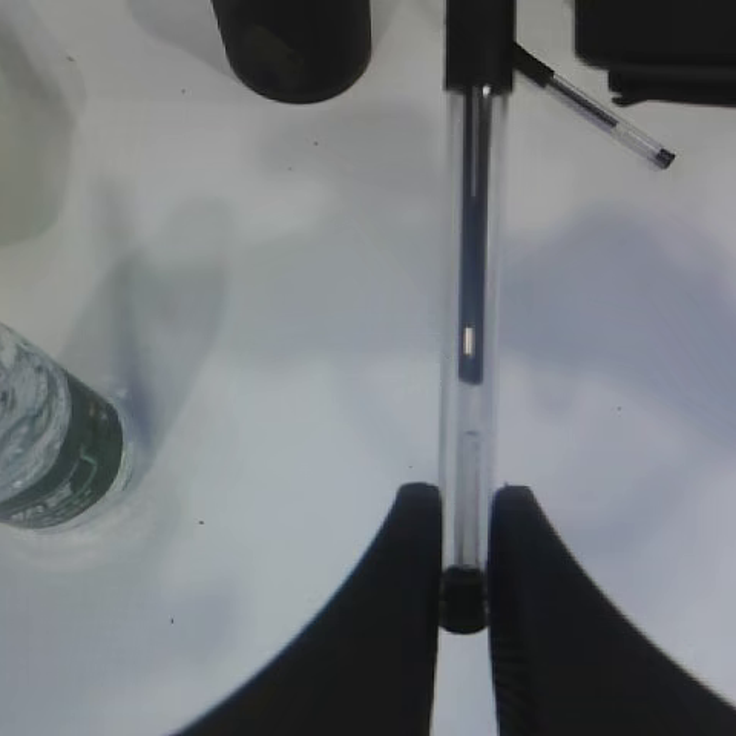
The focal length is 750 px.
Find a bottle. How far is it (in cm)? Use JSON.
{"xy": [292, 49], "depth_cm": 37.6}
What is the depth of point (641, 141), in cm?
42.1
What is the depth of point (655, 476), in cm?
35.6
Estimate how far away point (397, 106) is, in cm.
41.7
